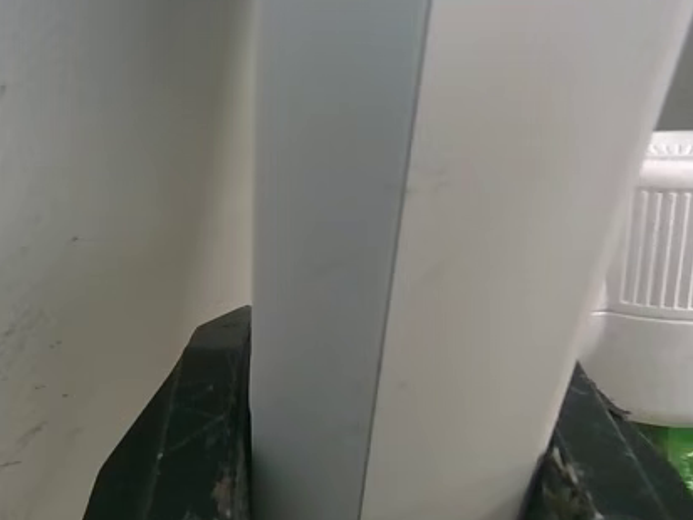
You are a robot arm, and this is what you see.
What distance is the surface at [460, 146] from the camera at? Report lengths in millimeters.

52 mm

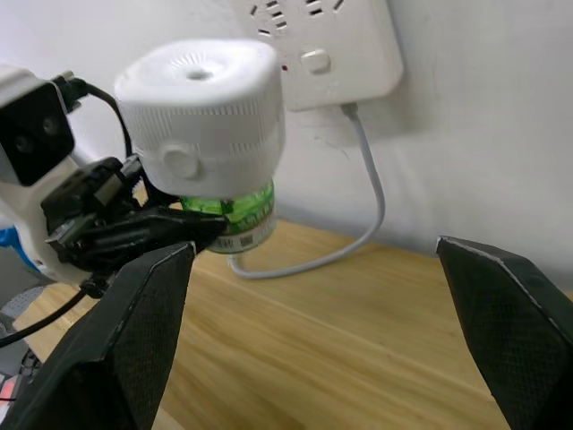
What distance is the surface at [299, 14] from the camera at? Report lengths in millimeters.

196 mm

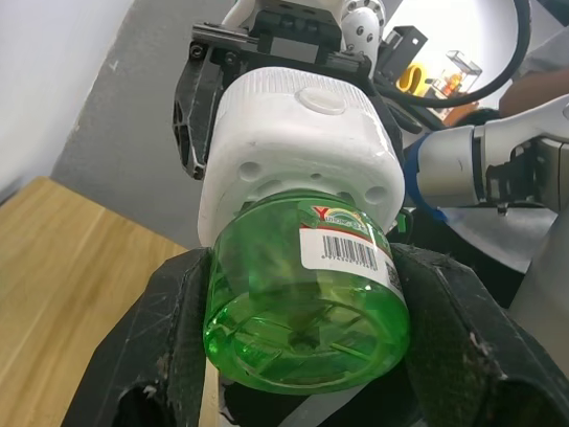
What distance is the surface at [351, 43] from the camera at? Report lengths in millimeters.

269 mm

